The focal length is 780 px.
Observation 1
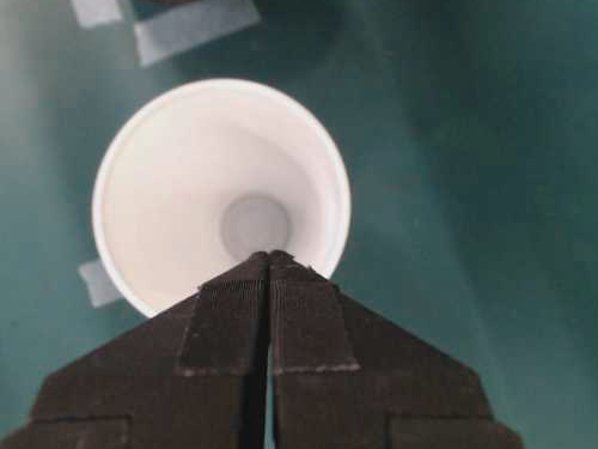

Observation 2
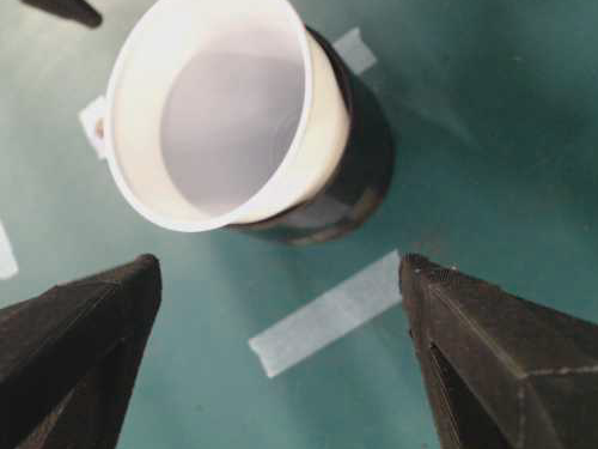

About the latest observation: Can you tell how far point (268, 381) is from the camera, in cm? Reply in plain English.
30.9 cm or so.
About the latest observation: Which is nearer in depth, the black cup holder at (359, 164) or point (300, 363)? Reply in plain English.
The black cup holder at (359, 164), it seems.
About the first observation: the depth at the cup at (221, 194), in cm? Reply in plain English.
Looks like 30.2 cm.
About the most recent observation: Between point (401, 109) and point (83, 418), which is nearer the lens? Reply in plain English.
The nearer one is point (83, 418).
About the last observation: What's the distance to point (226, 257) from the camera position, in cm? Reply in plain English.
It's 32.5 cm away.
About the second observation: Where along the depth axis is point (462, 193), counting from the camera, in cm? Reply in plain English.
29.4 cm.
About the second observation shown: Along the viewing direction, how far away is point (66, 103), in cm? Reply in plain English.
36.6 cm from the camera.
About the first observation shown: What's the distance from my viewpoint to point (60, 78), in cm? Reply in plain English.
Somewhere near 32.2 cm.
